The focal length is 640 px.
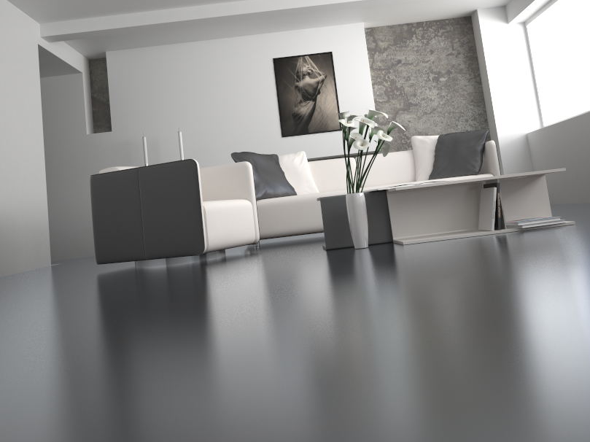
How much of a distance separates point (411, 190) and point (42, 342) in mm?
2626

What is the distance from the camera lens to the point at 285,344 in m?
1.26

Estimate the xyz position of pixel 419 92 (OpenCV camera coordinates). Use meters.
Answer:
(1.60, -1.64, 8.10)

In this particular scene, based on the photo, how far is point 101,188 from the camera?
14.4 ft

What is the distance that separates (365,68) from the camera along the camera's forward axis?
25.6 feet

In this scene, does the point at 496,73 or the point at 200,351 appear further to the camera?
the point at 496,73

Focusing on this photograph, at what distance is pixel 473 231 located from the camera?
3.77 meters

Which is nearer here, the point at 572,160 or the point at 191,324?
the point at 191,324

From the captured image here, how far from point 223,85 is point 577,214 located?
4593mm

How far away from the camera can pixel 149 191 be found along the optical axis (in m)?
4.24

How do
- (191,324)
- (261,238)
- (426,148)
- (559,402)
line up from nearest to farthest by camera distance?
1. (559,402)
2. (191,324)
3. (261,238)
4. (426,148)

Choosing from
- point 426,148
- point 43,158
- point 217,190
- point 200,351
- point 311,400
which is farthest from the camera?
point 43,158

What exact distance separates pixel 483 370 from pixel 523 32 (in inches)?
306

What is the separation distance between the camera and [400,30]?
26.5 ft

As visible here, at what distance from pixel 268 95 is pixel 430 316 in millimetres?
6709

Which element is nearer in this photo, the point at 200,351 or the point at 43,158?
the point at 200,351

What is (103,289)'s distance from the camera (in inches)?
118

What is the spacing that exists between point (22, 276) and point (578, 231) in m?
4.00

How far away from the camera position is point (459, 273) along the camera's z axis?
2042 mm

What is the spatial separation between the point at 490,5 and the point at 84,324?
718 centimetres

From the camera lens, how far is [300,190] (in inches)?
229

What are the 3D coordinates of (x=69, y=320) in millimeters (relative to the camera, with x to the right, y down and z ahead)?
(-681, 296, 2008)

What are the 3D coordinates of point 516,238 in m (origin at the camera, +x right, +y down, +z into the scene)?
(1.05, 0.08, 3.10)
